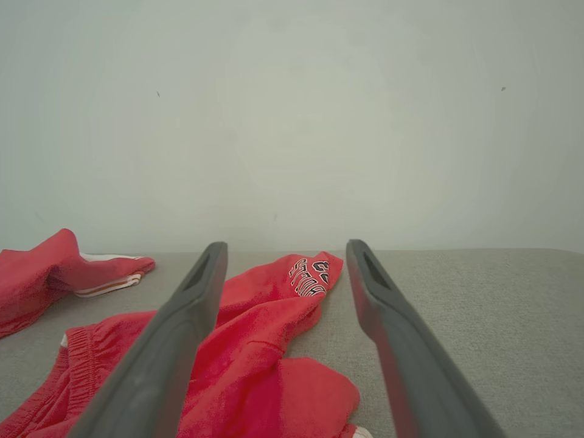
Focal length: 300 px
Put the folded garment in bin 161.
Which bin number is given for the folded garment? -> The folded garment should go in bin 161.
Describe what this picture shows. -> Two dark gripper fingers reach over crumpled red fabric, some of it with white trim or printed lettering, on a grey surface in front of a pale, plain wall.
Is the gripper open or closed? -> It is open.
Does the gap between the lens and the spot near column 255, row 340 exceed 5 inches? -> yep
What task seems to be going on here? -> The gripper seems to be about to pick up or handle a piece of clothing.
